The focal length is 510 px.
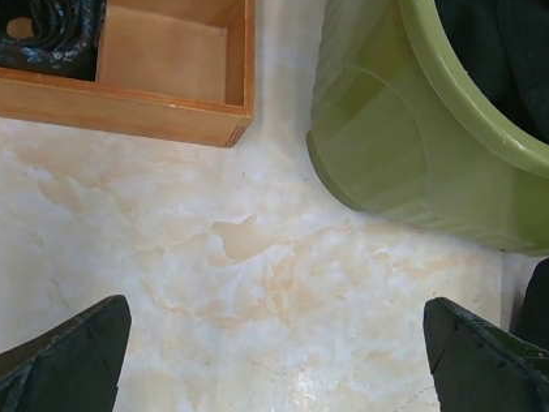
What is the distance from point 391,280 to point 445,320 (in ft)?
0.787

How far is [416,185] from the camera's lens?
0.925 feet

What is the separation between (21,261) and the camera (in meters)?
0.286

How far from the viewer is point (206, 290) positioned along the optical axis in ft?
1.040

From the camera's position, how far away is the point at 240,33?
1.084 feet

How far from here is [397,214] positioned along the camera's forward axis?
0.333m

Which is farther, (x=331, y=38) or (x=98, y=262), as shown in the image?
(x=331, y=38)

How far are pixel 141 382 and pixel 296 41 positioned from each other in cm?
26.5

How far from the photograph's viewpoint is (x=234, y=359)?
311mm

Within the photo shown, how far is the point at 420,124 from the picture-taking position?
23.9cm

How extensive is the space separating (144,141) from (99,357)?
0.224 m

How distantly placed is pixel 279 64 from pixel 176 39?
0.076 meters

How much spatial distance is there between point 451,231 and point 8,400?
12.51 inches

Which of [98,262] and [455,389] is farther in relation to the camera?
[98,262]

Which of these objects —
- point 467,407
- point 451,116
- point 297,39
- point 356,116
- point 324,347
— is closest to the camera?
point 467,407

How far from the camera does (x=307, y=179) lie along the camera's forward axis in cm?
36.2

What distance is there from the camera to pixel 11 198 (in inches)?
11.54

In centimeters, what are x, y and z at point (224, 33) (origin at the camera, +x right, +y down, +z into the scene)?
(-3.5, -12.0, 36.5)

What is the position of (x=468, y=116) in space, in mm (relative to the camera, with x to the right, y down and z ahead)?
(77, -35, 205)

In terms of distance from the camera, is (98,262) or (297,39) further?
(297,39)

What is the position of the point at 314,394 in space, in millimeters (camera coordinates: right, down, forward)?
(26, 122, 322)

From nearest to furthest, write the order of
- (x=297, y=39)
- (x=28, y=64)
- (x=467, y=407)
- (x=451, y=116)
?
(x=467, y=407), (x=451, y=116), (x=28, y=64), (x=297, y=39)

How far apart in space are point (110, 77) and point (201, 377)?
19.7 cm
